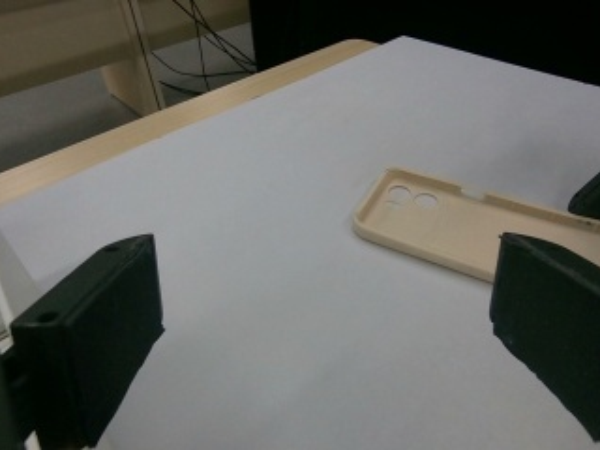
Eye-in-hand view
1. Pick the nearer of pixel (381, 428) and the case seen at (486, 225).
pixel (381, 428)
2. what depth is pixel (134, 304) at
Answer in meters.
approx. 0.083 meters
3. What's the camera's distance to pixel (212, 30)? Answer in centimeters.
approx. 151.8 centimeters
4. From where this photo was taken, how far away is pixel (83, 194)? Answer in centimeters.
approx. 34.3 centimeters
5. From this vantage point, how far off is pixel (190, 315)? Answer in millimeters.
approx. 246 millimeters
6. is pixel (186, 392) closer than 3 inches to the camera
no
